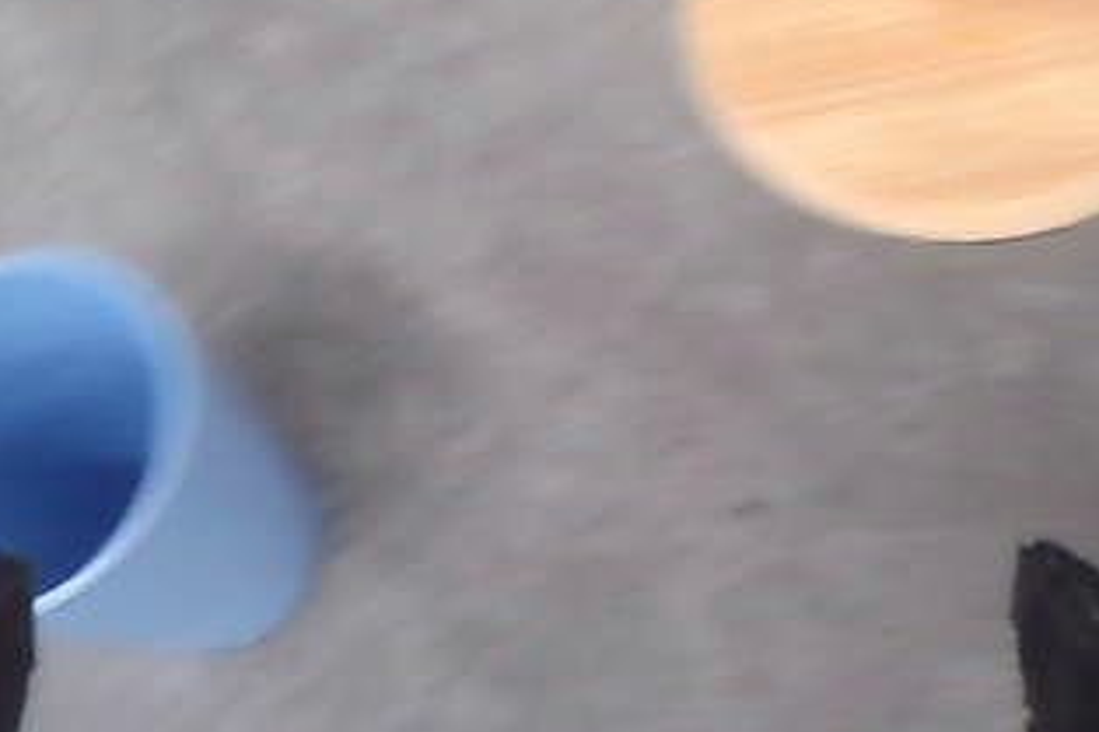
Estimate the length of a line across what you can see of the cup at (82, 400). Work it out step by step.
True span ≈ 7.9 cm
Opposite edges: (52, 628), (101, 260)
Span in pixels = sqrt((101 - 52)^2 + (628 - 260)^2) = 371 px
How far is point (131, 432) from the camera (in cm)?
40.3
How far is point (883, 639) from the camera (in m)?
0.374
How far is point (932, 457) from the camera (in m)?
0.389
